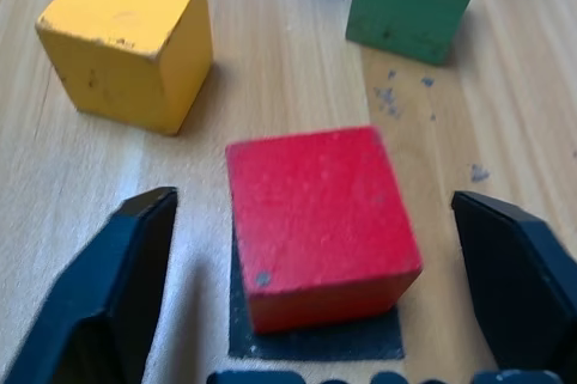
Input: Please tell me the depth of the red block as seen from the camera. (in cm)
Output: 11.6
Input: How wide do my fingers need to spread to hold the red block, in cm?
Output: 4.2
